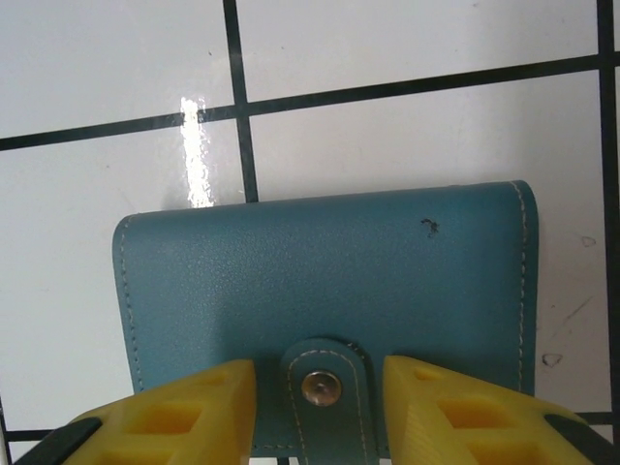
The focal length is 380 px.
<question>how much further back is the point at (71, 146) compared to the metal snap @ (321, 388)
Give it in mm. Roughly is fine. Leave out the unit.</question>
<answer>31</answer>
<question>how much further back is the point at (33, 367) compared to the closed teal wallet @ (325, 281)
Give it in mm. Roughly is fine. Leave out the unit.</question>
<answer>40</answer>
<question>how much further back is the point at (579, 221) compared to the point at (449, 414)
Give it in mm. Roughly is fine. Leave out the unit.</question>
<answer>36</answer>
<question>I'd like the distance from the camera to the point at (584, 345). Give it in mm. Roughly is fine. Leave out the unit.</question>
<answer>108</answer>
<question>How far is the metal snap @ (321, 388) from the closed teal wallet @ (325, 281), in mm? Roughly is fine. Leave out the unit.</question>
<answer>26</answer>
<question>Along the viewing direction, how far away is the point at (318, 347), in mm? Roughly is fine. Leave out the unit.</question>
<answer>91</answer>
